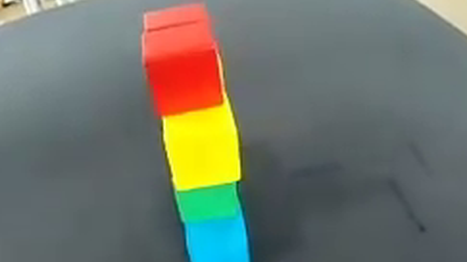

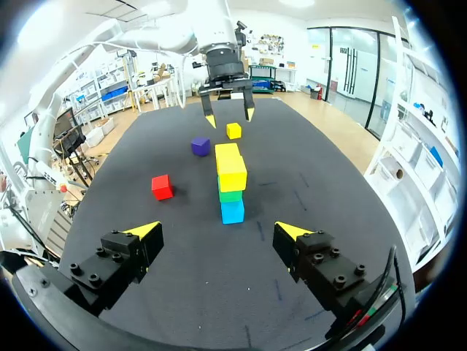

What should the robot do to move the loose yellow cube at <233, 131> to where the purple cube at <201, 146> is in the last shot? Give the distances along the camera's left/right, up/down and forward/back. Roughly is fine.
left 0.07 meters, down 0.05 meters, back 0.06 meters

